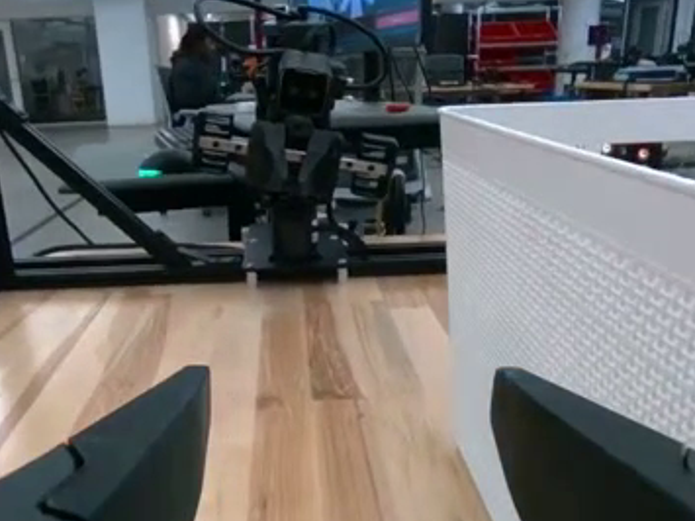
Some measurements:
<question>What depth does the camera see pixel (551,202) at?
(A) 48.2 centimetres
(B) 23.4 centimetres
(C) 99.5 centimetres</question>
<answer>B</answer>
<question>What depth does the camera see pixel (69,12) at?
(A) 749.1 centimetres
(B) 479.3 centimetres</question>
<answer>B</answer>
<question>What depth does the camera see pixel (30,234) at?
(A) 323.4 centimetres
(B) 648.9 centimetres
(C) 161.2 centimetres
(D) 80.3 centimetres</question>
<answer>D</answer>
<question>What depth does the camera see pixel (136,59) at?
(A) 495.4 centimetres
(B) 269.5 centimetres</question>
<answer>A</answer>
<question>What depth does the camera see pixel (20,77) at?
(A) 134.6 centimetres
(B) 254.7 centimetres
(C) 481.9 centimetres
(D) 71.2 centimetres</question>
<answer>C</answer>
